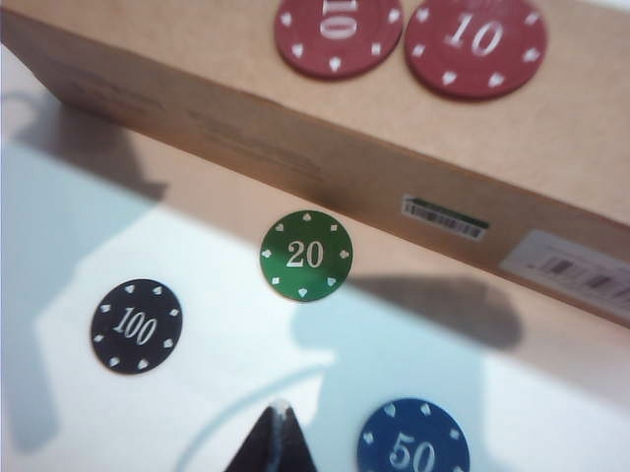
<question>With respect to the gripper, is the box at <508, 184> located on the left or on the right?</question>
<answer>right</answer>
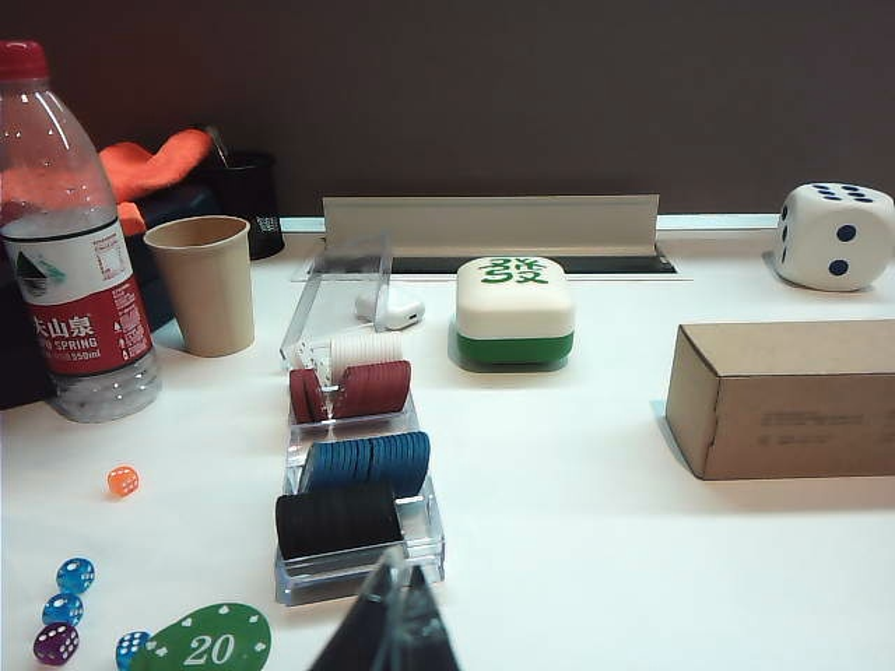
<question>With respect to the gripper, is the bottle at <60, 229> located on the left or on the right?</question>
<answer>left</answer>
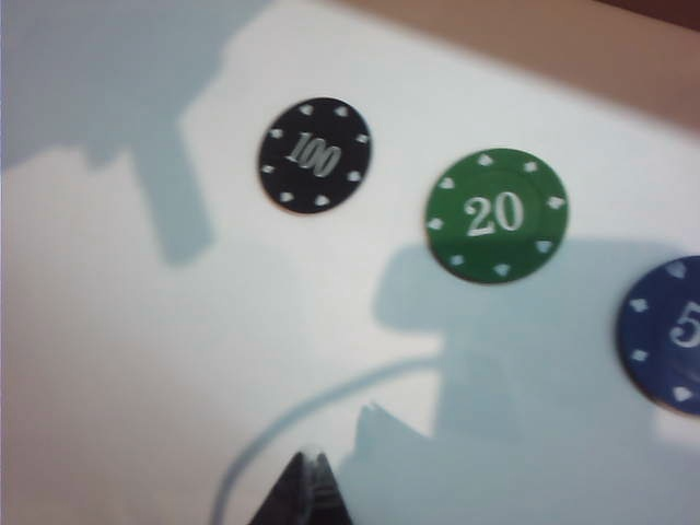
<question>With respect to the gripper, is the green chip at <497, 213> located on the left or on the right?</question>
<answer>right</answer>
